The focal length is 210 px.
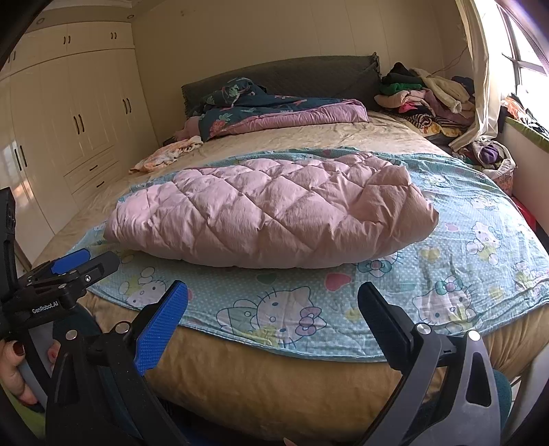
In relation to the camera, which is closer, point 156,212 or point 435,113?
point 156,212

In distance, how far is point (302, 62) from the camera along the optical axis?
1639 mm

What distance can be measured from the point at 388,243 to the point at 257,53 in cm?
245.1

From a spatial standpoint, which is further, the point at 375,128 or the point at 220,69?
the point at 220,69

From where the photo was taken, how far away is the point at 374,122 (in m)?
1.12

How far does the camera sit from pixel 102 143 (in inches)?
64.58

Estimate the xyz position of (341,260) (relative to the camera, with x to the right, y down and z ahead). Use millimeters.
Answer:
(83, 42, 242)

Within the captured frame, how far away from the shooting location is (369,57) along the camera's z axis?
145.8 centimetres

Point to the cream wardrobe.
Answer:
[69, 113]

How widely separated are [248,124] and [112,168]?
5.782 ft

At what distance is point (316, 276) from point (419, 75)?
6.854ft

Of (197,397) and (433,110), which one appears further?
(433,110)

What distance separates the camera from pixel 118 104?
5.743 ft

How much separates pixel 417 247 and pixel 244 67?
7.832 feet

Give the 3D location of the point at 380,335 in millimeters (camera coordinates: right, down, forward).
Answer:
(51, 52, 80)

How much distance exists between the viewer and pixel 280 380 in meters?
0.19

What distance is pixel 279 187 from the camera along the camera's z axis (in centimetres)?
29.6

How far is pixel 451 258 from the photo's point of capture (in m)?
0.24
